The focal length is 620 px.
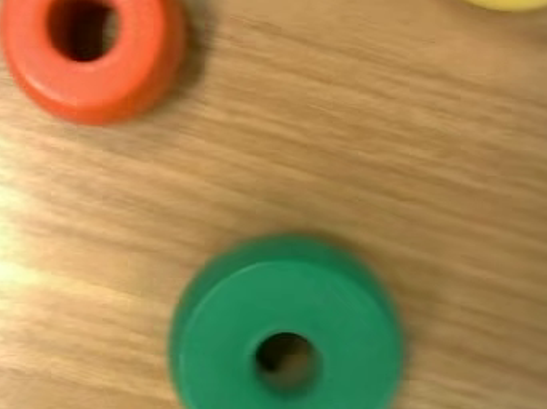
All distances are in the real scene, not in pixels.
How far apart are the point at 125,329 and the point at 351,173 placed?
0.073 metres

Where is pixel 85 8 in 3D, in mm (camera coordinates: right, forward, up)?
(-46, 149, 48)

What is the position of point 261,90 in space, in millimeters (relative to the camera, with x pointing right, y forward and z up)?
(-3, 161, 29)

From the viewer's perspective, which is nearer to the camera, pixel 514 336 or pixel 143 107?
pixel 143 107

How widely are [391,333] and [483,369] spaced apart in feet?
0.126

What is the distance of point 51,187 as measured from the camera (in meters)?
0.161

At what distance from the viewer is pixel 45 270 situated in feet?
0.533

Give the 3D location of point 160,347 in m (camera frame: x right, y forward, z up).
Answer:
(-0.031, 0.166, -0.039)

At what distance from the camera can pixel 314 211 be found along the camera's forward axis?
6.47 inches

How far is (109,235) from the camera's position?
0.163 meters

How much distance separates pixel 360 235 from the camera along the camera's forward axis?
0.165 meters

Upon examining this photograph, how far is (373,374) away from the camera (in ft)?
0.487

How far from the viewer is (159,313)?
0.541 feet

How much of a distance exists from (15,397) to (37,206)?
55mm

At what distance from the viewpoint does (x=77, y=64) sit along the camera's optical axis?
0.138 meters

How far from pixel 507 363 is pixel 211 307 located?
0.082m

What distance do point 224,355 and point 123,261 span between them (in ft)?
0.128

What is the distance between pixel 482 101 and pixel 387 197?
0.108ft

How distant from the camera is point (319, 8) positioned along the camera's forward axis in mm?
160
